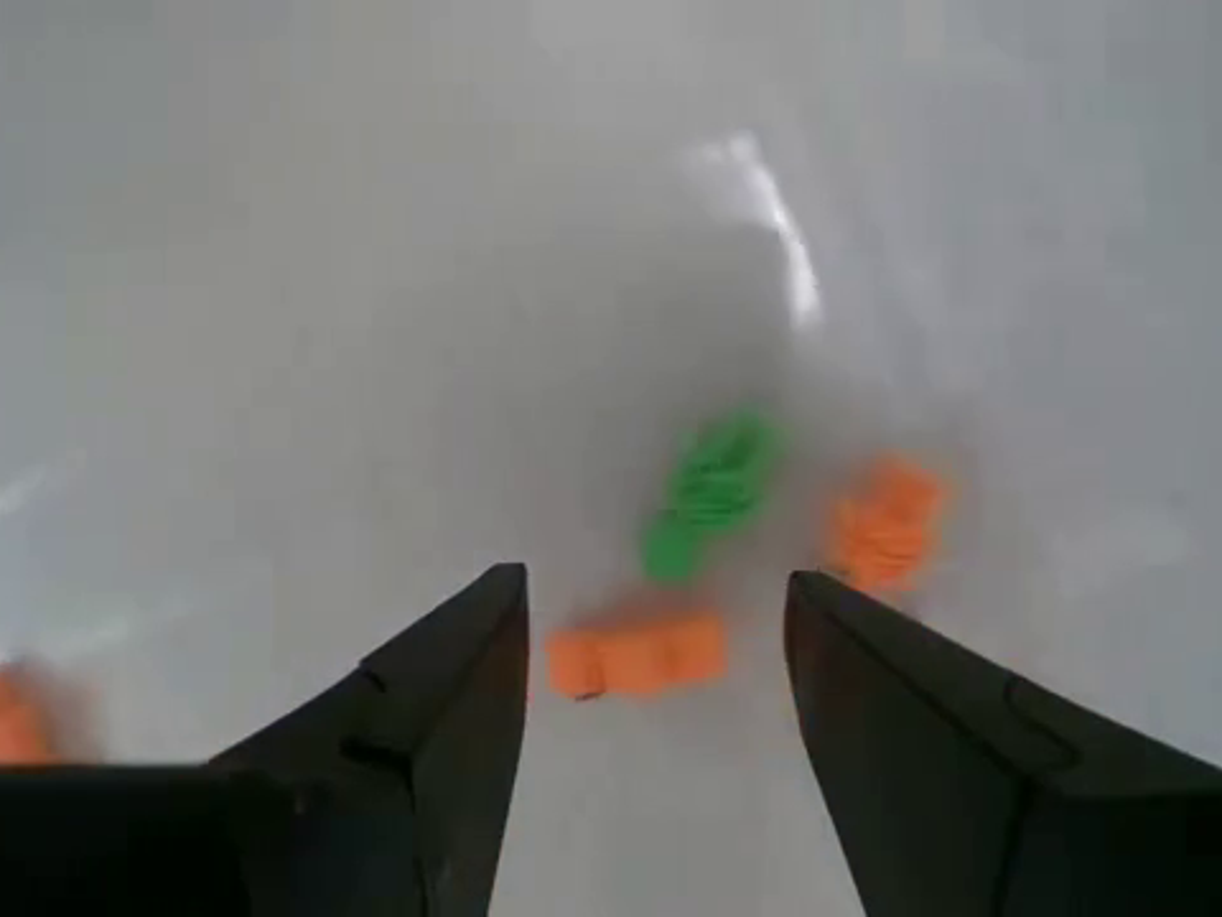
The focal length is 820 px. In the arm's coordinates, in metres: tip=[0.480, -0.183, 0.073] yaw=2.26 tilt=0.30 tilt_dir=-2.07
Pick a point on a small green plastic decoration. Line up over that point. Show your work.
Small green plastic decoration: at (724, 469)
Spot straight below the gripper: (665, 530)
Gap right in the image ≈ 0.011 m
Gap up in the image ≈ 0.013 m
Image right, in the arm's axes = (cos(yaw), sin(yaw)) = (cos(2.26), sin(2.26)) = (-0.636, 0.772)
Image up, in the arm's axes = (-sin(yaw), cos(yaw)) = (-0.772, -0.636)
Move = gap right × image right + gap up × image up = 0.011 × (-0.636, 0.772) + 0.013 × (-0.772, -0.636) = (-0.017, 0.000) m
Target = tip + move = (0.480, -0.183) + (-0.017, 0.000) = (0.463, -0.183) m
Length of the move = √((-0.017)² + 0.000²) = 0.017 m
Already lined up (within 0.02 m)? 0.017 < 0.02, so yes
